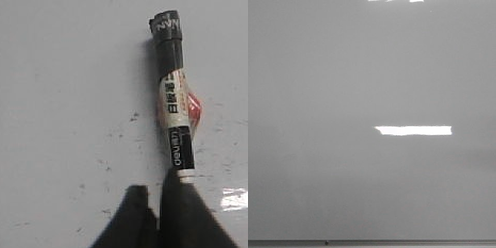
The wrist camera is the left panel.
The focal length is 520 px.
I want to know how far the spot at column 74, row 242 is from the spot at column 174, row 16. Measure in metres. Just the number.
0.16
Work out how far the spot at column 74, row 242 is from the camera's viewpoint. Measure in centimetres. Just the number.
35
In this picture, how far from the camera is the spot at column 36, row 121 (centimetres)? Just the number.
36
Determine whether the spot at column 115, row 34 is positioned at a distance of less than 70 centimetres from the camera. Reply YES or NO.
YES
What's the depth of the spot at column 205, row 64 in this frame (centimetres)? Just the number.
36
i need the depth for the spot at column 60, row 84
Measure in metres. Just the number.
0.36
